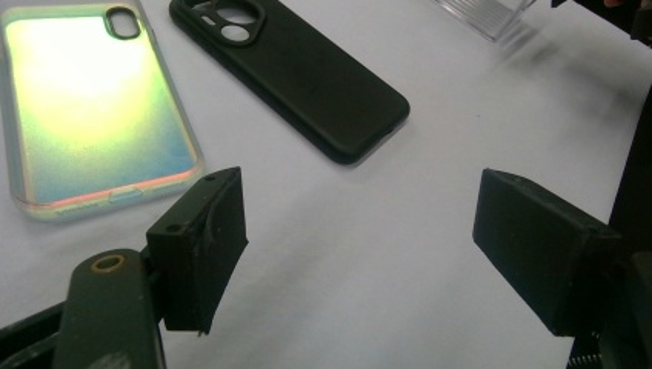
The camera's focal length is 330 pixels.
How far into the scene is pixel (545, 212), counting from the camera?

3.0 inches

What distance separates pixel (169, 308) from the camera?

2.8 inches

How far is pixel (371, 19) located from pixel (169, 308)?

11.4 inches

Along the viewing direction, how far away is pixel (166, 349)?

4.8 inches

distance from camera to pixel (306, 279)?

6.0 inches

